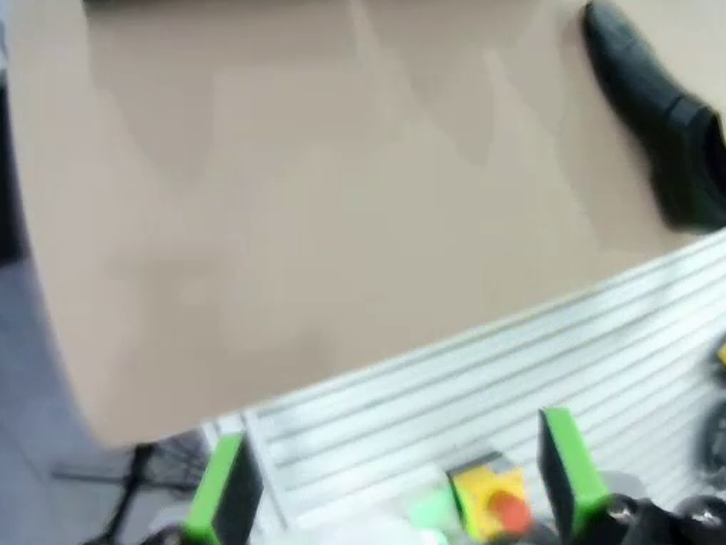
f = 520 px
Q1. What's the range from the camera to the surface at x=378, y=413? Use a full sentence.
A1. The camera depth at the surface at x=378, y=413 is 55.9 cm.

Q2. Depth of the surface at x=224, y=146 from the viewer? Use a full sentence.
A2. The camera depth at the surface at x=224, y=146 is 38.0 cm.

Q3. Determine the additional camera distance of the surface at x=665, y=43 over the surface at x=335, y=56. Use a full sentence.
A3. With the surface at x=335, y=56 set to zero depth, the surface at x=665, y=43 sits at 10.2 cm.

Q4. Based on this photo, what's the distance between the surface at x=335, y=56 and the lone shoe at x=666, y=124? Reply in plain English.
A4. Straight-line distance, the surface at x=335, y=56 to the lone shoe at x=666, y=124: 31.7 cm.

